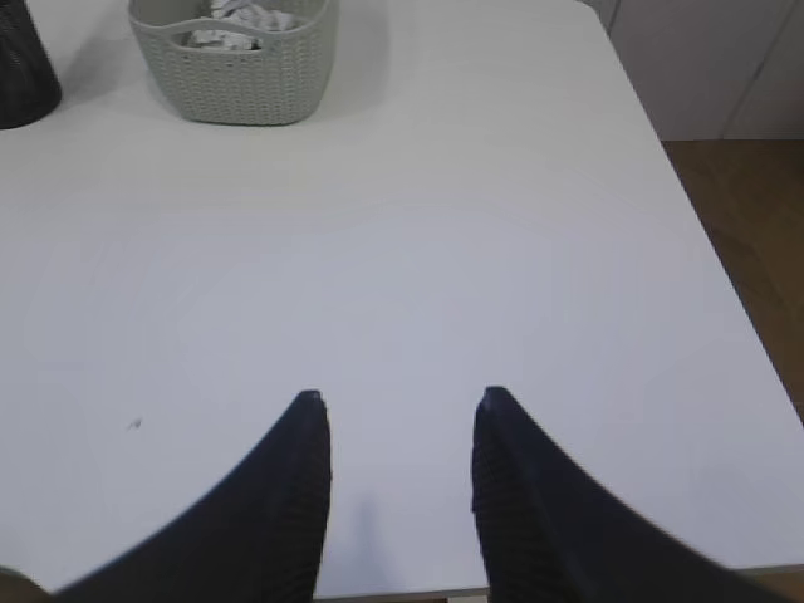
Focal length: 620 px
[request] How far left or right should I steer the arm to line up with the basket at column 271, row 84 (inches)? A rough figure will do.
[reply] 4 inches to the left
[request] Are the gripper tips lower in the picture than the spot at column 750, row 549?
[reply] no
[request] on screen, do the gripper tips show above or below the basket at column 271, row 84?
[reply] below
